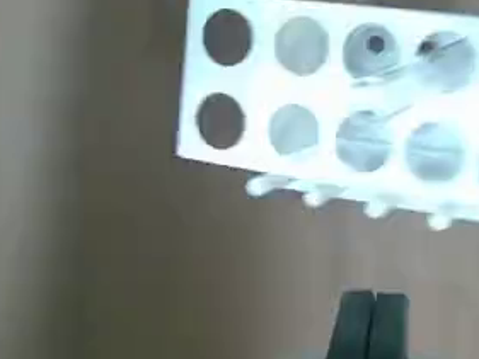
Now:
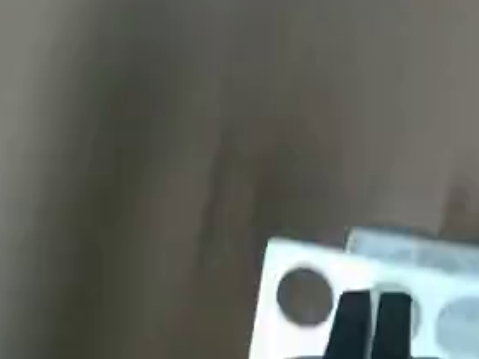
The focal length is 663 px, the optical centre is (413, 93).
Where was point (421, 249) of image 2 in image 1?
[351, 15]
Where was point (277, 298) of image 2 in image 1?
[203, 42]
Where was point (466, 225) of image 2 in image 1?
out of view
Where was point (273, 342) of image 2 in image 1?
[202, 80]
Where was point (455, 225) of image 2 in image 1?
out of view
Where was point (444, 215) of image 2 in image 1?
out of view
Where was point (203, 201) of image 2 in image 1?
out of view
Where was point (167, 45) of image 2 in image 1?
out of view
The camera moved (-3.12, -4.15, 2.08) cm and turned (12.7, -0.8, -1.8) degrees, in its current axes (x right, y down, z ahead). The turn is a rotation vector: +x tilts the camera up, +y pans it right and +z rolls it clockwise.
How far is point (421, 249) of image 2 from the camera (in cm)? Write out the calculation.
In image 1: (351, 15)
Lens distortion: small
Corrected for the turn = (351, 15) rotated by (-12.7, 0.8, 1.8) degrees = (361, 161)
Disparity in y = 161 - 249 = -88 px
Pixels from centre = 161 - 93 = 68 px
Depth = (focal length · move down - pixels from centre · move ahead) / disparity = (663 · (-4.15) - 68 · 2.08) / (-88) = (-2751.45 - 141.44) / (-88) = -2892.89 / (-88) = 32.9 cm
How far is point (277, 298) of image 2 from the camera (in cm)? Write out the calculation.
In image 1: (203, 42)
Lens distortion: small
Corrected for the turn = (203, 42) rotated by (-12.7, 0.8, 1.8) degrees = (211, 183)
Disparity in y = 183 - 298 = -115 px
Pixels from centre = 183 - 93 = 90 px
Depth = (focal length · move down - pixels from centre · move ahead) / disparity = (663 · (-4.15) - 90 · 2.08) / (-115) = (-2751.45 - 187.2) / (-115) = -2938.65 / (-115) = 25.6 cm
